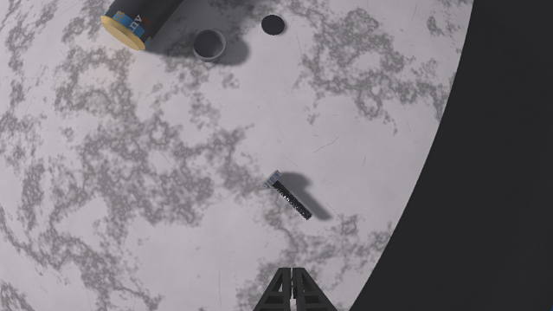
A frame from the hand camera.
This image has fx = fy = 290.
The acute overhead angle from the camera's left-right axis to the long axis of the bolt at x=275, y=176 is 45°.
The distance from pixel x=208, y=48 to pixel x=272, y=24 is 6.7 cm.
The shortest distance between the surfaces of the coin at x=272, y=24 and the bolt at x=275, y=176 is 13.0 cm.
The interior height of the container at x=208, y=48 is 1.0 cm.
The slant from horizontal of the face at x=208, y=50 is 0°.
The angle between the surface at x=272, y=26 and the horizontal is 0°.
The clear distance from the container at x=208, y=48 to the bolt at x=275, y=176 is 11.3 cm.
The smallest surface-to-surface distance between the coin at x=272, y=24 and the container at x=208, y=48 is 4.0 cm.
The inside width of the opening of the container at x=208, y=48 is 2.8 cm.
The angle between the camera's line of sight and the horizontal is 82°.
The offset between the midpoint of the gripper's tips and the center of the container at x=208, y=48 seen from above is 17.8 cm.
